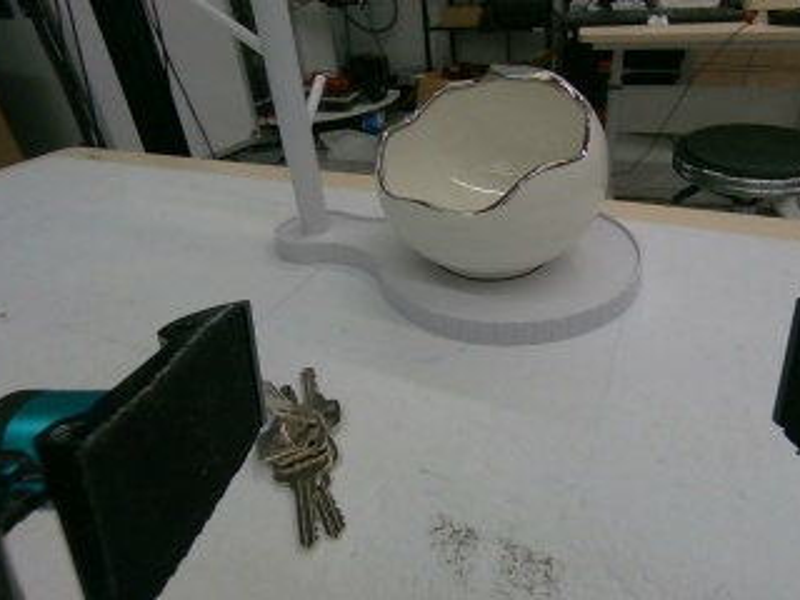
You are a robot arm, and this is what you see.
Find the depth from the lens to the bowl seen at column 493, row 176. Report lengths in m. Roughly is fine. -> Around 0.37 m.
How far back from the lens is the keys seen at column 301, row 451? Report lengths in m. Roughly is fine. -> Around 0.23 m.
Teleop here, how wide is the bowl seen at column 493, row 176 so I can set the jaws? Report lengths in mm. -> Around 125 mm.
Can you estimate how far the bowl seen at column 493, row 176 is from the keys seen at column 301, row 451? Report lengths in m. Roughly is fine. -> Around 0.22 m.
